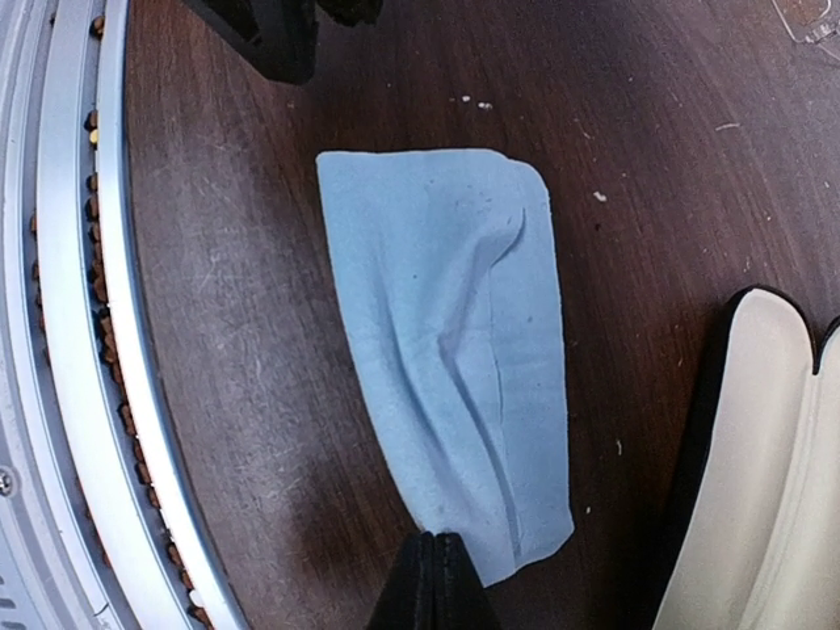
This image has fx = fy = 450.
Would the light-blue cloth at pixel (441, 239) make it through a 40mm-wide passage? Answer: No
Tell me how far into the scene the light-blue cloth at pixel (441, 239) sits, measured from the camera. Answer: 0.130m
